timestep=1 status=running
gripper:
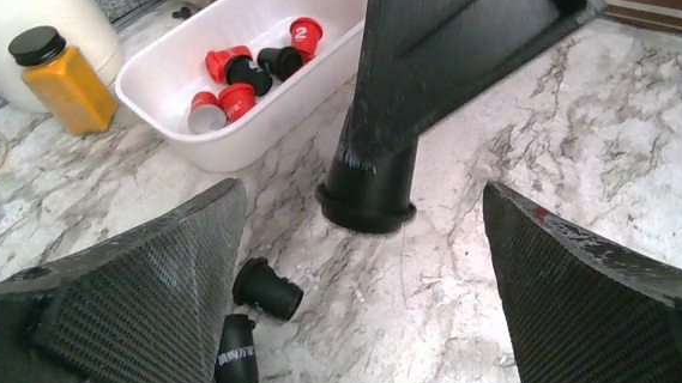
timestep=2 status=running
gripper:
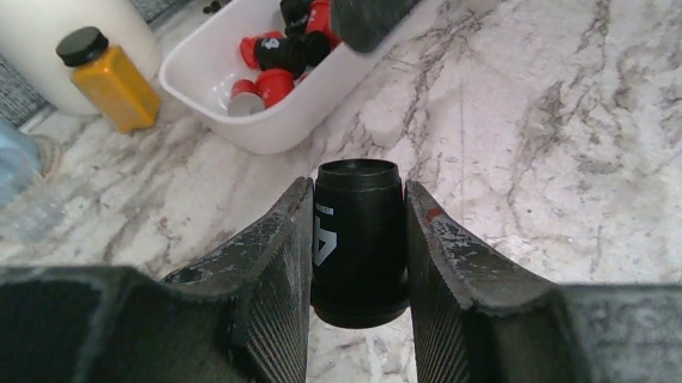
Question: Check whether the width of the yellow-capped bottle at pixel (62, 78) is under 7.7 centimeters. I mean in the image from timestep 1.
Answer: Yes

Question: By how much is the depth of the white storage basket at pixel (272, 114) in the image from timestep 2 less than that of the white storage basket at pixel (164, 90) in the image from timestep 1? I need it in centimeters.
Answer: 10.9 centimeters

